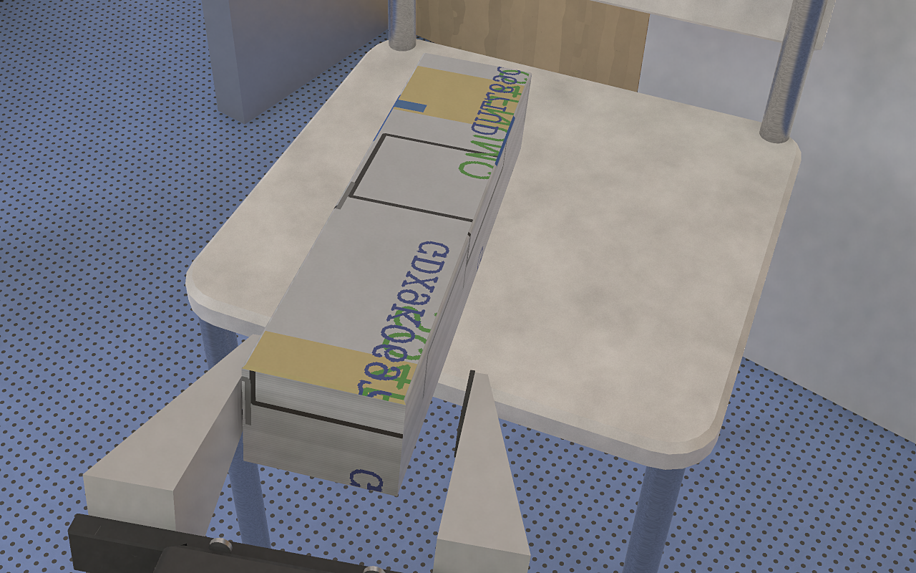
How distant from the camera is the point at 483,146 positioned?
1.262 feet

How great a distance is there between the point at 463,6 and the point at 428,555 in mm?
997

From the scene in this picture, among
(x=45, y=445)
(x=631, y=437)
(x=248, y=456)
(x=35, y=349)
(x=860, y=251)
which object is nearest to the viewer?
(x=248, y=456)

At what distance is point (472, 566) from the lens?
0.249 m

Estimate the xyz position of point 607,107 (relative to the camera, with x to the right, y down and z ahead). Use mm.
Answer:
(143, -172, 1098)

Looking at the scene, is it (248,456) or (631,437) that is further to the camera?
(631,437)

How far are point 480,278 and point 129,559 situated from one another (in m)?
0.681

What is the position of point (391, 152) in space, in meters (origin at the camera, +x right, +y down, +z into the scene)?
(-0.022, -0.044, 0.376)

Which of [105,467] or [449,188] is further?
[449,188]

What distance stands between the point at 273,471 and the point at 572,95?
22.45 inches

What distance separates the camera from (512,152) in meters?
0.419

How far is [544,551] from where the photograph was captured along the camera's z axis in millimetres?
1279

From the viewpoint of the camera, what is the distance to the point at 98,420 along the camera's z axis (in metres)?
1.395

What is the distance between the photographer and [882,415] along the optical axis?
1401 mm

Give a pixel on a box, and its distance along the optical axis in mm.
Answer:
(386, 282), 319 mm

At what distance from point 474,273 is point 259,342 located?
10.2cm

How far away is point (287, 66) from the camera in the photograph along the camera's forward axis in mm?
1844

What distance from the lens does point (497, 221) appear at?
976 millimetres
